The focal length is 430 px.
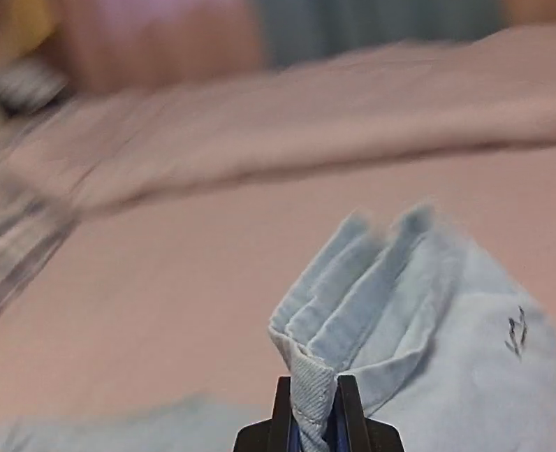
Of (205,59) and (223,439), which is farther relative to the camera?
(205,59)

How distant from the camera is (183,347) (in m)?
0.43

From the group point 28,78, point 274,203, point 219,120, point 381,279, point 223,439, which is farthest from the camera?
point 28,78

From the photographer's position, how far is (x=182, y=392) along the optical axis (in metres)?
0.37

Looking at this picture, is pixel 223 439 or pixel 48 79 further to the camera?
pixel 48 79

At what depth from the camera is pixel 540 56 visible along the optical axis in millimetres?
814

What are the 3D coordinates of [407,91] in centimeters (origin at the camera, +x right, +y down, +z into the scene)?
(24.9, -27.0, 78.9)

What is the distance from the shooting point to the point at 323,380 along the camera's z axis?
11.3 cm

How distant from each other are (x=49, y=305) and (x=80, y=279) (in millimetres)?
70

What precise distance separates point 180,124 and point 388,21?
2.294ft

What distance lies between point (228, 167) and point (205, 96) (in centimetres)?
55.4

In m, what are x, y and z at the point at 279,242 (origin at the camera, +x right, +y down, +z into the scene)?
(0.001, 0.021, 0.560)

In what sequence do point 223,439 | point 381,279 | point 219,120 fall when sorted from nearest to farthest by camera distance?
point 381,279, point 223,439, point 219,120

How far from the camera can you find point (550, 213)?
0.44 meters

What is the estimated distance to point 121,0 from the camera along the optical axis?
1.29 meters

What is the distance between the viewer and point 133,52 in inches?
54.53

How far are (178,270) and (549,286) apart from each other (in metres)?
0.46

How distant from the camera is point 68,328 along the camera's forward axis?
53.1cm

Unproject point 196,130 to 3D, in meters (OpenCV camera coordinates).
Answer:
(-0.183, -0.214, 0.932)

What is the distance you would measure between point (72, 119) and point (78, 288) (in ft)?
2.00

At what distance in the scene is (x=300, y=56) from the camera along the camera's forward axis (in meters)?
1.30

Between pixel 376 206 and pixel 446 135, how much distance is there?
0.550 ft

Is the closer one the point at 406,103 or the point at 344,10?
the point at 406,103
